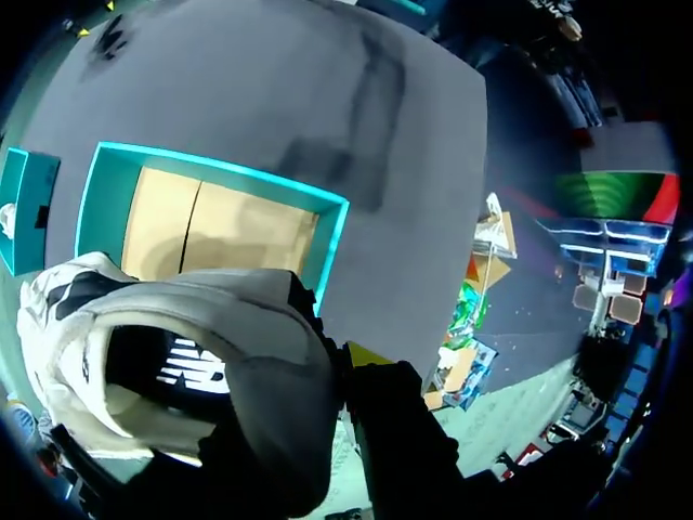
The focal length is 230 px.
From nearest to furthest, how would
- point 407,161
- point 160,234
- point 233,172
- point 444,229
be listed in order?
point 233,172, point 160,234, point 407,161, point 444,229

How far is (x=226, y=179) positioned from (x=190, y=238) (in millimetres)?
136

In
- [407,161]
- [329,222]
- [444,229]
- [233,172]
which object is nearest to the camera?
[233,172]

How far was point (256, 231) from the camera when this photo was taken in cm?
35.2

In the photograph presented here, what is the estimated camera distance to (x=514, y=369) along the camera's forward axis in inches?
71.04

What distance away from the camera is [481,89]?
17.25 inches

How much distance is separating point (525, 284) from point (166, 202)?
2.484 m

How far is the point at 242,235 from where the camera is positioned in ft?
1.139

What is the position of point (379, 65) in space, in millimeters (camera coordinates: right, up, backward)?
(93, 429, -367)

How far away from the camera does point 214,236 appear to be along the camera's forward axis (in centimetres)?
33.6

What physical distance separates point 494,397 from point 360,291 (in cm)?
259.1

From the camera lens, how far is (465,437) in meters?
1.714

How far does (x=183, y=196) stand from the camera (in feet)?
1.027

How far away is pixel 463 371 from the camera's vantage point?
119.2 centimetres

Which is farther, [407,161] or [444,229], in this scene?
[444,229]

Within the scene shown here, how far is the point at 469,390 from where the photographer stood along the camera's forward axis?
1141mm

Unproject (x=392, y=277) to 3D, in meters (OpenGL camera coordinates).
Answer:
(0.104, -0.035, -0.426)

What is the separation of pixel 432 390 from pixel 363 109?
147.8cm

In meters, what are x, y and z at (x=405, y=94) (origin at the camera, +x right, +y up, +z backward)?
(0.147, 0.358, -0.389)

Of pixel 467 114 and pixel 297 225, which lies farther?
pixel 467 114

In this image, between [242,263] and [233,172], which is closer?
[233,172]

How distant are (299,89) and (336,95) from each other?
7.2 cm

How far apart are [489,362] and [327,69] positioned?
65.81 inches
